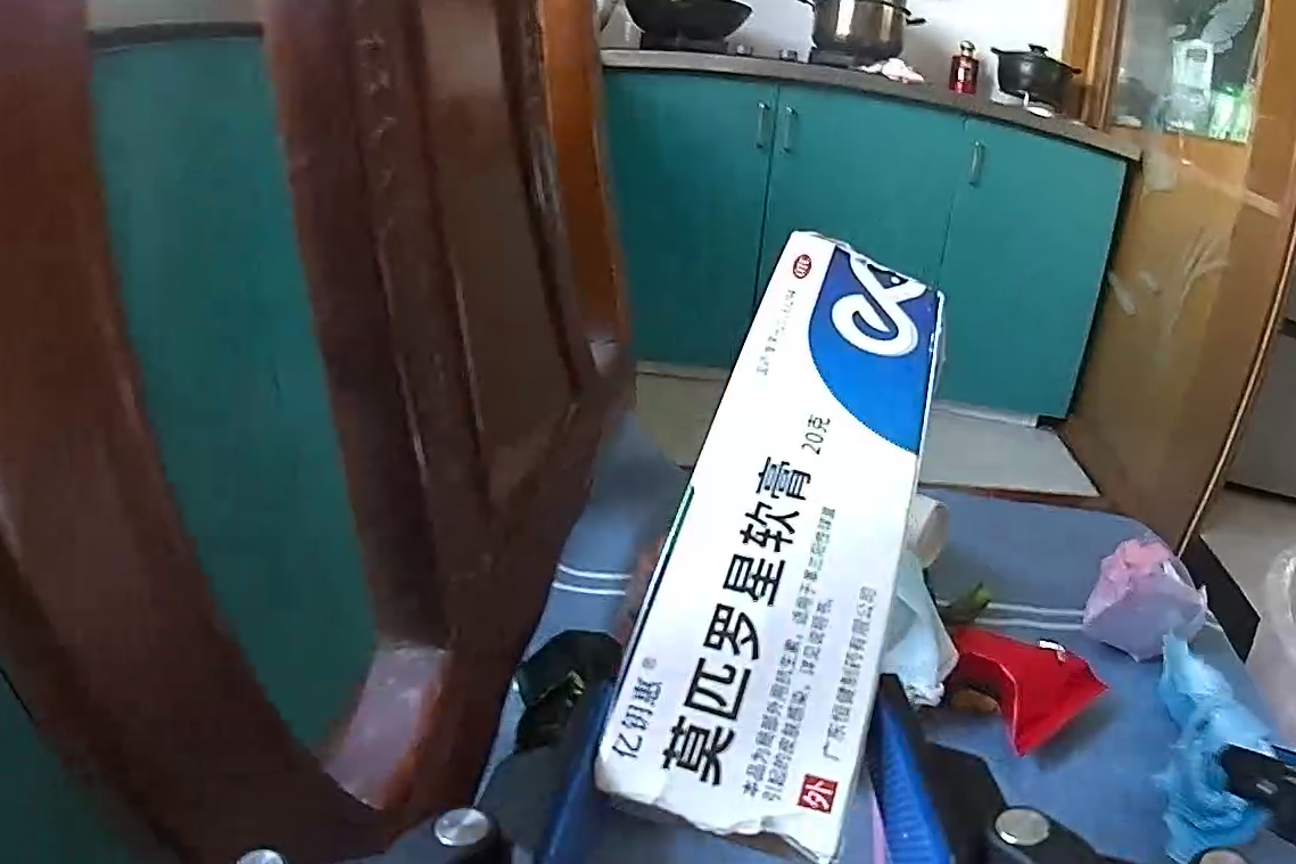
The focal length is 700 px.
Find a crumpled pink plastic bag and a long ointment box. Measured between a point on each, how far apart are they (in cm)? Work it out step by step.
Crumpled pink plastic bag: pixel (1141, 593), depth ≈ 33.1 cm
Long ointment box: pixel (779, 550), depth ≈ 11.8 cm
Offset in the image plane ≈ 21.2 cm
Depth offset = 33.1 - 11.8 = 21.3 cm
Straight-line distance = √(offset in the image plane² + depth offset²) = √(21.2² + 21.3²) = 30.1 cm
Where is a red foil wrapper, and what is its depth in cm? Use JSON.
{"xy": [1033, 690], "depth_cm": 29.7}
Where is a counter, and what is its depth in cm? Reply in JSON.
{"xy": [723, 60], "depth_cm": 127.4}
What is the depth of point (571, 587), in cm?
38.2
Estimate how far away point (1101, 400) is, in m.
1.539
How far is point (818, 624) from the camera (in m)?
0.113
